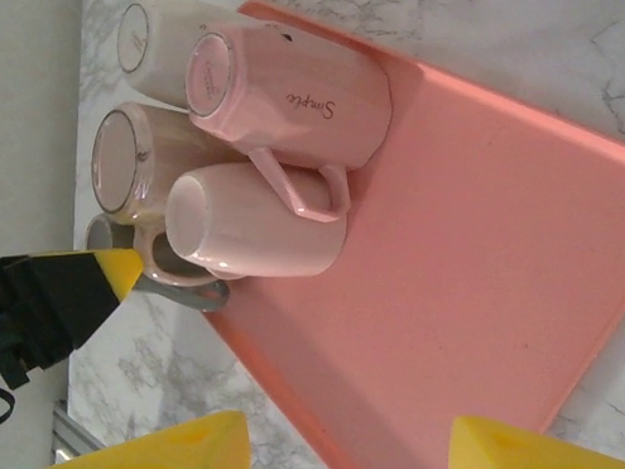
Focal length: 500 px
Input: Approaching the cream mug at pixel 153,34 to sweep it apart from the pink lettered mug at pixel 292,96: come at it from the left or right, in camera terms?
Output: Right.
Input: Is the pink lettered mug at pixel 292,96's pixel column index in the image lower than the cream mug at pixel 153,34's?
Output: No.
